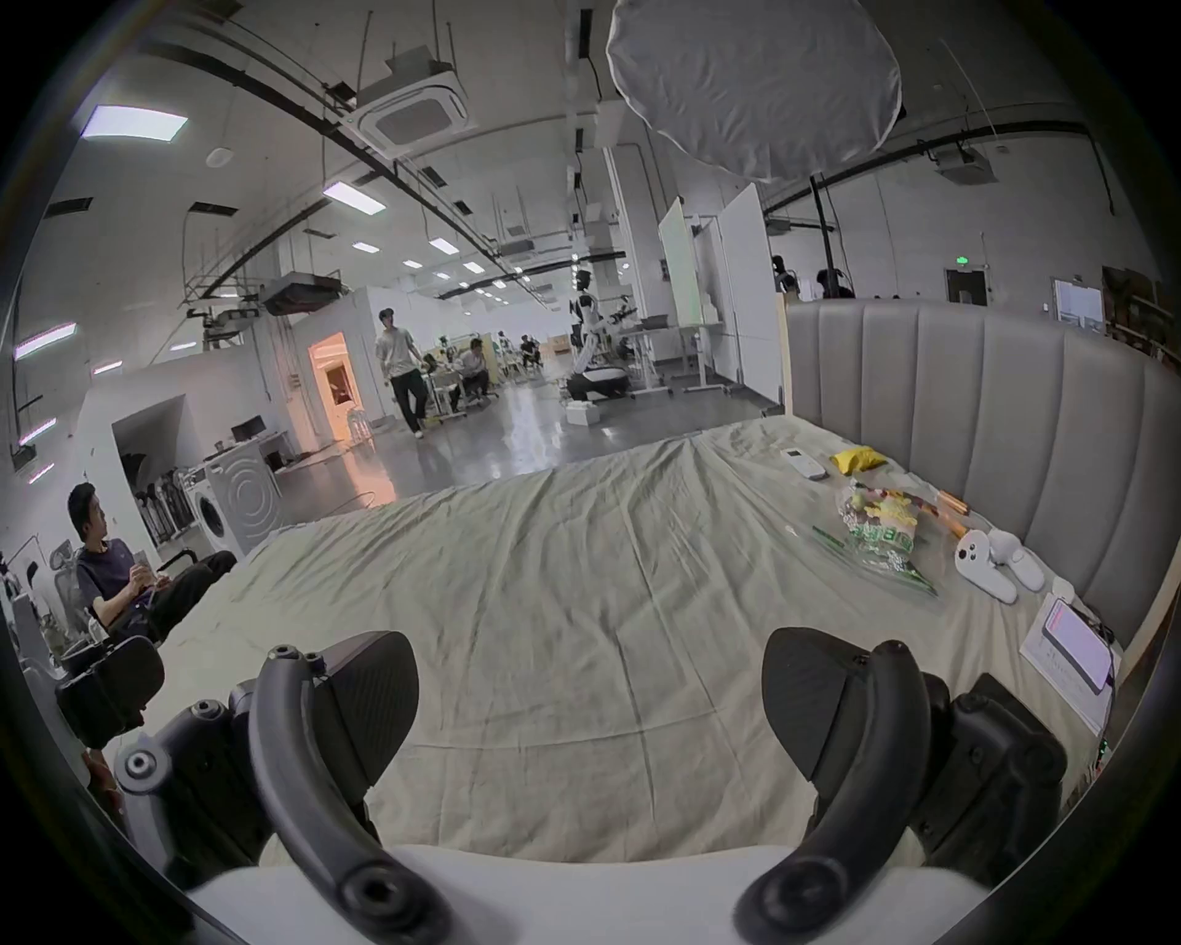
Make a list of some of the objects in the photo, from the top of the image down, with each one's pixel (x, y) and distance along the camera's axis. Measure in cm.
1. white board: [745, 246], 227.3 cm
2. ceiling air conditioner: [516, 250], 656.1 cm
3. white board: [680, 257], 344.4 cm
4. yellow packet: [847, 461], 59.4 cm
5. white remote control: [807, 467], 65.3 cm
6. clear plastic snack bag: [881, 525], 38.7 cm

